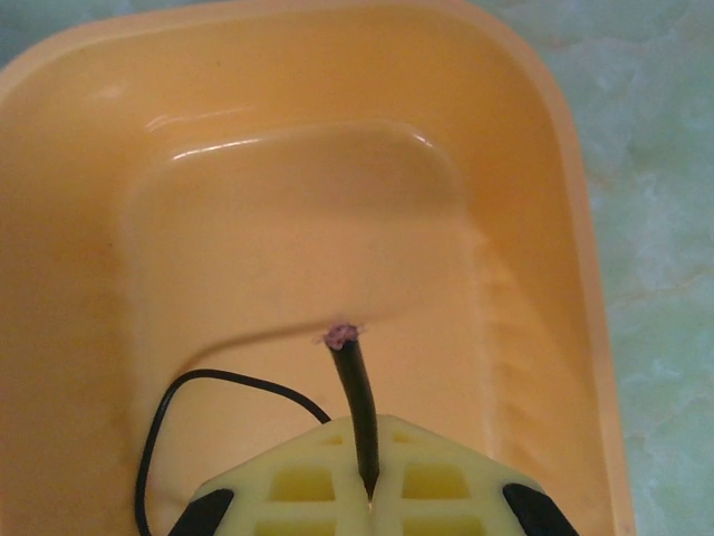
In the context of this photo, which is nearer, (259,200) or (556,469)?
(556,469)

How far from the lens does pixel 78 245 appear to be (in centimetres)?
13.9

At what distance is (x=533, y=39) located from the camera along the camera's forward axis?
0.585 ft

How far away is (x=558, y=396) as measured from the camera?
0.131m

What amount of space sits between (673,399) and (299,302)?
159 mm

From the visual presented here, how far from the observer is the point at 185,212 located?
0.168 m

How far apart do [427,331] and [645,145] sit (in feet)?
0.392

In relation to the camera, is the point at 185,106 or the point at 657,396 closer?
the point at 185,106

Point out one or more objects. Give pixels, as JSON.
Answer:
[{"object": "black cable", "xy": [357, 391]}]

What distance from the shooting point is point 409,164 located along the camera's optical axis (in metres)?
0.169

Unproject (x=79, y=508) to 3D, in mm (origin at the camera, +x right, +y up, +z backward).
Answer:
(-86, -73, -131)

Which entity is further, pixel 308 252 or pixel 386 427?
pixel 308 252

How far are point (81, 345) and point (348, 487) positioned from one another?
116 millimetres

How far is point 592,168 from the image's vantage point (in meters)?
0.178

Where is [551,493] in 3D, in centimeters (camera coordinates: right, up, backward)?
(6.4, -7.5, -14.4)

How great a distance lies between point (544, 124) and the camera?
113 millimetres

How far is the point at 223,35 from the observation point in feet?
0.373

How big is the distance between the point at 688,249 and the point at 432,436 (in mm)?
162
